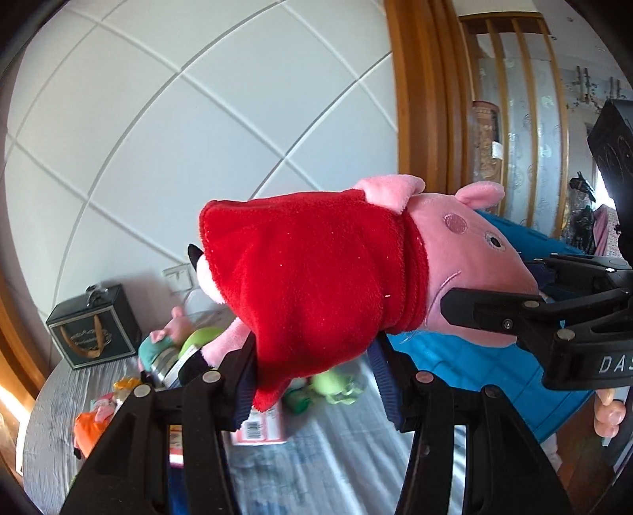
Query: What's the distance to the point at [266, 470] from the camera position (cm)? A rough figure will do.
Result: 29 cm.
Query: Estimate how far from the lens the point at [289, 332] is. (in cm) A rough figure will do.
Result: 9 cm.
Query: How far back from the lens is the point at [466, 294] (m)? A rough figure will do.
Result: 0.09 m.
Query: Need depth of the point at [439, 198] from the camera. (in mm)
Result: 118 mm.
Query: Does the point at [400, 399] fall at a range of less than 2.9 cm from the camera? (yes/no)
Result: No.
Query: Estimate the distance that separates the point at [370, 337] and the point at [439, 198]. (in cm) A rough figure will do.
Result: 8 cm.
